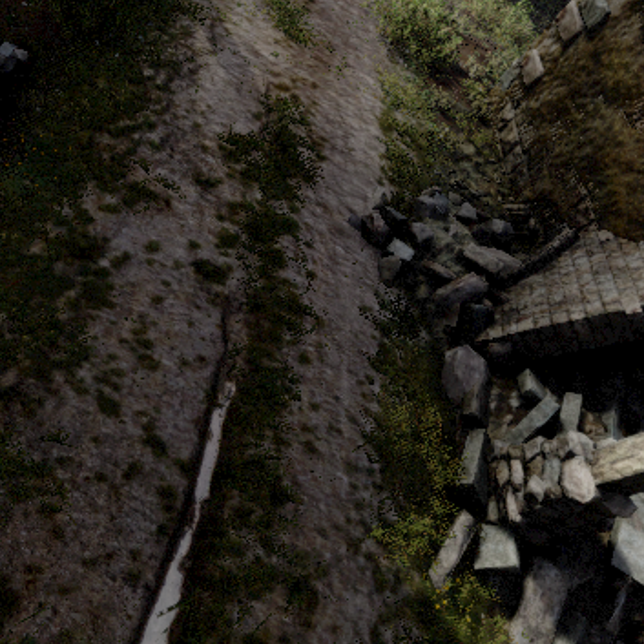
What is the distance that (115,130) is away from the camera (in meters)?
5.97

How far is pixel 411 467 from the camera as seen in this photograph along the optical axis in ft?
18.1

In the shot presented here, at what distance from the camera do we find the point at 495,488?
566 centimetres

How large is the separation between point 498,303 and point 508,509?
2488mm

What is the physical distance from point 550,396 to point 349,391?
2294 millimetres

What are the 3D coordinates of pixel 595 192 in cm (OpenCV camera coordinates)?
(349, -170, 752)

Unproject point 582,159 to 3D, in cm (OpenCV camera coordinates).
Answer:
(349, -222, 782)

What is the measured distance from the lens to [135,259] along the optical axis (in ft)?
17.3

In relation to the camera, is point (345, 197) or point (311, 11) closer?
point (345, 197)

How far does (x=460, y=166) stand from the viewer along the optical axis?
889 cm

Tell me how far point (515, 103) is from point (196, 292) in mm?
6871

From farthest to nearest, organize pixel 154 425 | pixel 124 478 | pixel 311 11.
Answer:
pixel 311 11, pixel 154 425, pixel 124 478

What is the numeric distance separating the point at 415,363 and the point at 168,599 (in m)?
3.23

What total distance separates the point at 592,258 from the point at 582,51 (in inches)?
136

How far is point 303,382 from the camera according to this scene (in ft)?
18.0

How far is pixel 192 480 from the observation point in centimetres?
462

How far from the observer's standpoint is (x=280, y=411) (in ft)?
17.1

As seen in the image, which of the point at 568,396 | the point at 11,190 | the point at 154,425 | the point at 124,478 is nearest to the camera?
the point at 124,478

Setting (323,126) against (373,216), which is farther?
(323,126)

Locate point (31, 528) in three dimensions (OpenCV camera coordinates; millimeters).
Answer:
(-1907, 1319, 3936)

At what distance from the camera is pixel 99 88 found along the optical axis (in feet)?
20.5

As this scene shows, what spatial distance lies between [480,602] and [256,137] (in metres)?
5.23

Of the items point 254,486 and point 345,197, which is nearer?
point 254,486
